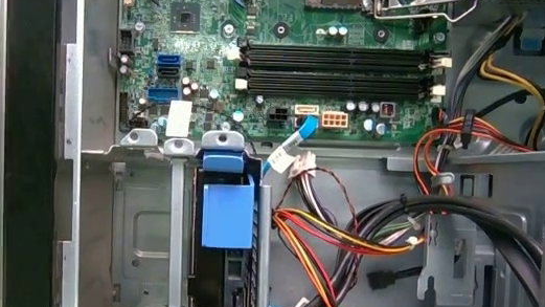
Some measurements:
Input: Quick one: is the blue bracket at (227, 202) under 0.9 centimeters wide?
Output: nope
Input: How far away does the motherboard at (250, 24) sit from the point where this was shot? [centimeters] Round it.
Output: roughly 31 centimeters
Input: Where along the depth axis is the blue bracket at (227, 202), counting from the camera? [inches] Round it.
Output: roughly 7 inches
